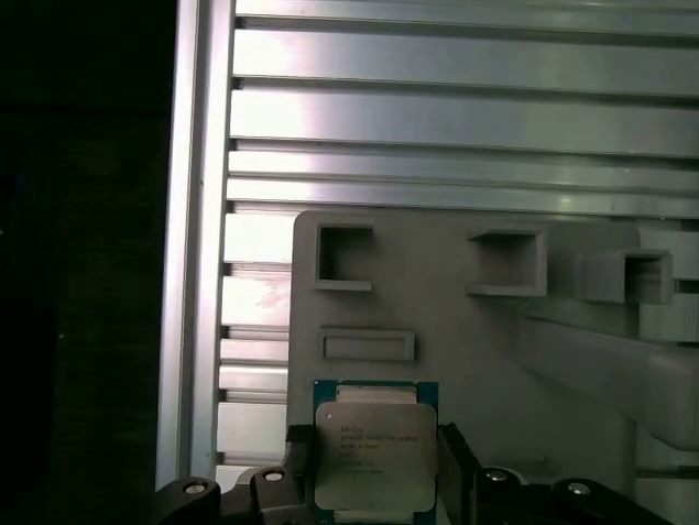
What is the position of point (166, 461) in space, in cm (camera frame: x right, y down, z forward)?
(-11.5, 12.6, 27.1)

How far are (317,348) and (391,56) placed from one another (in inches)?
7.50

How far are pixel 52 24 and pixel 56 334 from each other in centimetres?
79.5

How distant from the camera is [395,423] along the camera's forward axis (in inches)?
5.91

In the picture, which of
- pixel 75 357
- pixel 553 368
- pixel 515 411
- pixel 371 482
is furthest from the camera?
pixel 75 357

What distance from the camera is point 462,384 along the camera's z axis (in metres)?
0.269

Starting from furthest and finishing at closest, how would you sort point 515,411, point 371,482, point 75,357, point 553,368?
point 75,357, point 515,411, point 553,368, point 371,482

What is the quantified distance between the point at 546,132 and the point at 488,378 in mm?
161

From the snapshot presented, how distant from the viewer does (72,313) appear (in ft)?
3.604

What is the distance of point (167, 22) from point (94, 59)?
21.3 cm

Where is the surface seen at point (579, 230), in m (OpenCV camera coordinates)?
(0.145, -0.020, 0.274)

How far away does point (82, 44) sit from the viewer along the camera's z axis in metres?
1.117

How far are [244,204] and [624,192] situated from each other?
245mm

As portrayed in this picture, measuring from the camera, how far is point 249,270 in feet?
0.915

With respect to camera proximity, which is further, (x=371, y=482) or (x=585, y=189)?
(x=585, y=189)

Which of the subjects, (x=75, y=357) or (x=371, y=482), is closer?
(x=371, y=482)

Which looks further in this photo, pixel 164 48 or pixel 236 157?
pixel 164 48

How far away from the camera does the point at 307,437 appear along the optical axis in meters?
0.143

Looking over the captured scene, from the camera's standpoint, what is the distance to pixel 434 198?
280mm

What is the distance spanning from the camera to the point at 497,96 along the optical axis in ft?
0.927

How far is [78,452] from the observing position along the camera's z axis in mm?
1085

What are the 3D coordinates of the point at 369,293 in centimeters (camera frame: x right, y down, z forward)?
(1.2, 1.9, 27.1)

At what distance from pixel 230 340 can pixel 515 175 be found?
21.0 cm
